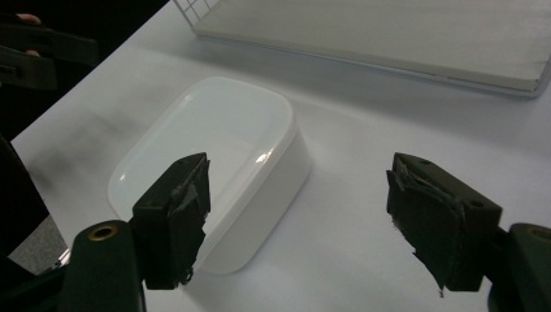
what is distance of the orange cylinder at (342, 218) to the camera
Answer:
no orange cylinder visible
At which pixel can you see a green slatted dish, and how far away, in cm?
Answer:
not found
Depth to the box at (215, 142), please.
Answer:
about 18.5 cm
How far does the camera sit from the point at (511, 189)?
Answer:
about 16.7 cm
